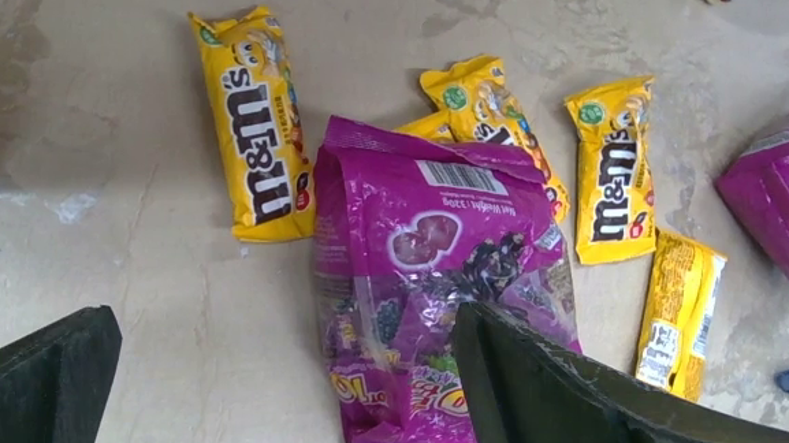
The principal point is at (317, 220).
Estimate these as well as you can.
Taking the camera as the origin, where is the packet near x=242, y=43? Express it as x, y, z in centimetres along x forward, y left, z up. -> [29.6, 3.8, 8.9]
